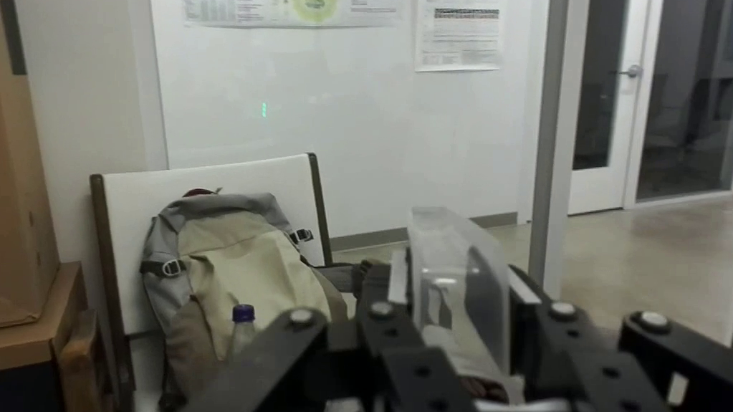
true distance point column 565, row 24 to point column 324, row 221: 87 centimetres
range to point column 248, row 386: 10 centimetres
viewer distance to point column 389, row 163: 258 centimetres
